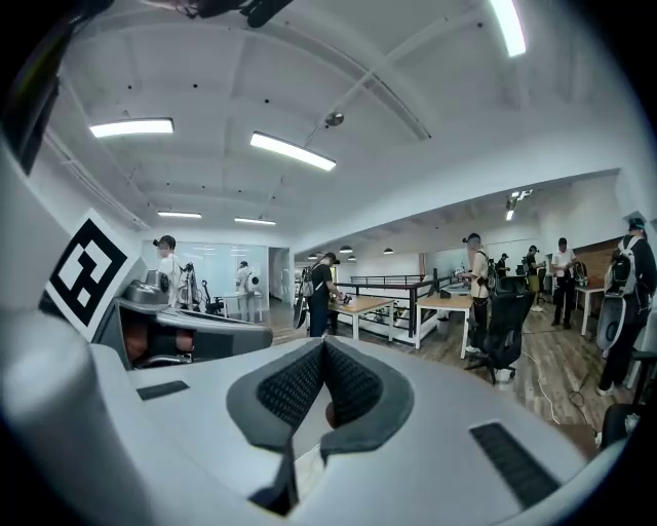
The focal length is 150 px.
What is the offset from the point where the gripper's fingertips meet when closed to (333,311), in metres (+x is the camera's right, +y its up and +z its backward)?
(0.154, -1.043, -3.096)

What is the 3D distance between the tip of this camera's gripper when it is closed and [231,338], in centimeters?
7.2

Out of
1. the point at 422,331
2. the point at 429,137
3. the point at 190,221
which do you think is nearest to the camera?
the point at 429,137

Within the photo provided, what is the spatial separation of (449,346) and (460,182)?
2.435 metres

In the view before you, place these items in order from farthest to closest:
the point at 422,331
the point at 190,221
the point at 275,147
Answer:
the point at 190,221, the point at 422,331, the point at 275,147

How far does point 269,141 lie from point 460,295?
144.70 inches

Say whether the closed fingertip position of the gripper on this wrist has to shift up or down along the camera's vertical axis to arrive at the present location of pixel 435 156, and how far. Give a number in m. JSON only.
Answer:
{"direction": "up", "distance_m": 1.675}

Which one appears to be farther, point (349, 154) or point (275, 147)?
point (349, 154)

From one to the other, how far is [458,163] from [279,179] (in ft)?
11.986

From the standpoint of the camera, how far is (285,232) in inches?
225.21

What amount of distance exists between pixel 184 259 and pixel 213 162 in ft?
10.111

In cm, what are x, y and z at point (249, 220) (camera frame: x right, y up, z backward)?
(-209.2, 109.8, -393.9)

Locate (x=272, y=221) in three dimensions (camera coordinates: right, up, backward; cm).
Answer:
(-155.7, 113.2, -429.7)

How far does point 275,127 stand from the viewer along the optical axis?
2044mm

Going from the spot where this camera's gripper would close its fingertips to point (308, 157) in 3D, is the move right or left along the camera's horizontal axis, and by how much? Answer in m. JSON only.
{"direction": "left", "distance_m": 0.230}

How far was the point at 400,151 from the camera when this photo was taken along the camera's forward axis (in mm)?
2334

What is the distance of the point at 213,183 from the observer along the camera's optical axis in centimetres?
325.0

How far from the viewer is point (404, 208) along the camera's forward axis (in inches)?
93.57

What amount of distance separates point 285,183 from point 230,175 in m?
1.400

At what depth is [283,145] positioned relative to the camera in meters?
1.589

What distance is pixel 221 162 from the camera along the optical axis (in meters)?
2.629

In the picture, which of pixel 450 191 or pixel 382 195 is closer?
pixel 450 191

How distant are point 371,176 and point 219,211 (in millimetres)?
4702

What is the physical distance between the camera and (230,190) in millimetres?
3720

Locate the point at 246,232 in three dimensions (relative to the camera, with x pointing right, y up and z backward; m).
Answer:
(-2.707, 0.945, -4.919)

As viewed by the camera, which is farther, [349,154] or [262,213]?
[262,213]

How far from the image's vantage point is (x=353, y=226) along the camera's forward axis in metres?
3.385
